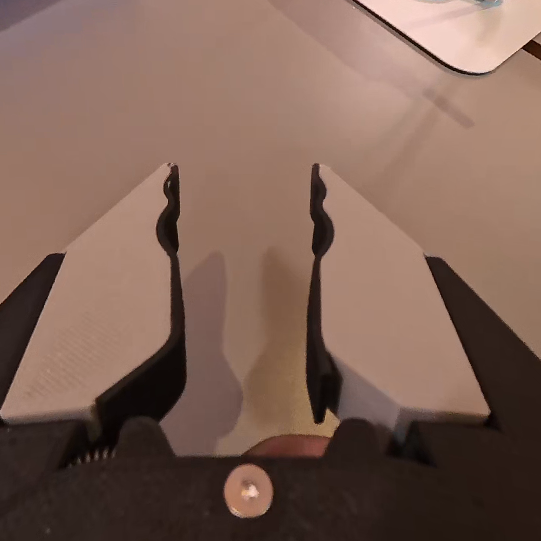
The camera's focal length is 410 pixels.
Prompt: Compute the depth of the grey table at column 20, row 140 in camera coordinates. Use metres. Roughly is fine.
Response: 0.21 metres

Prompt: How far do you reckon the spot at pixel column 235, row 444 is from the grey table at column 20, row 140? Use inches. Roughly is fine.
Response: 8 inches

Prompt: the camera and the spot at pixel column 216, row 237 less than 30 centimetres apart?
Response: yes

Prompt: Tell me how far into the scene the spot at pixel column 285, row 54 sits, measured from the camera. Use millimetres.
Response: 277 millimetres

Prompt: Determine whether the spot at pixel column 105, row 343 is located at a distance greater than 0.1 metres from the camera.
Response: no

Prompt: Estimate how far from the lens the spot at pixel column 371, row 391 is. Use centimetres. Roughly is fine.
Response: 7 centimetres

